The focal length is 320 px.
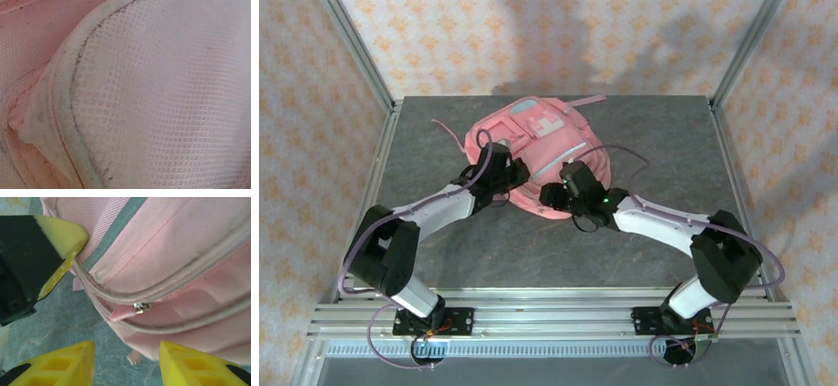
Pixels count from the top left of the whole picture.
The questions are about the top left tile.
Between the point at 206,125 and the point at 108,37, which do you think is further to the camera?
the point at 206,125

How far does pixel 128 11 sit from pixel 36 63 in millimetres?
37

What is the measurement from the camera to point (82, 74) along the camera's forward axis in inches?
3.34

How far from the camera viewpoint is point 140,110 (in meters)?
0.100

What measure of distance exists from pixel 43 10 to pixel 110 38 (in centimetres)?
3.7

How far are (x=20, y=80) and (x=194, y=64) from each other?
0.066 meters

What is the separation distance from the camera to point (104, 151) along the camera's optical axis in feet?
0.276

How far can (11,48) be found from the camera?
108 millimetres

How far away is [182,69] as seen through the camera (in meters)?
0.119

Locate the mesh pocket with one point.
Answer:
[192,106]

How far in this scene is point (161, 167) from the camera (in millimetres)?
103

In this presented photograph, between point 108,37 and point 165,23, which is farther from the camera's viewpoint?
point 165,23

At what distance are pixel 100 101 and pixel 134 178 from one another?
0.025 metres

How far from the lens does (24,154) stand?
10.0 centimetres

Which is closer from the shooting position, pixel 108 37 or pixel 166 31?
pixel 108 37

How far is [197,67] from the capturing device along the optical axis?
0.411 feet

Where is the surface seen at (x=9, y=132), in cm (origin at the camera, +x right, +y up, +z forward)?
(-3.7, -1.2, 10.0)

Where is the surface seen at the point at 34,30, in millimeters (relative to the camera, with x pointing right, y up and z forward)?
(-33, 23, 114)
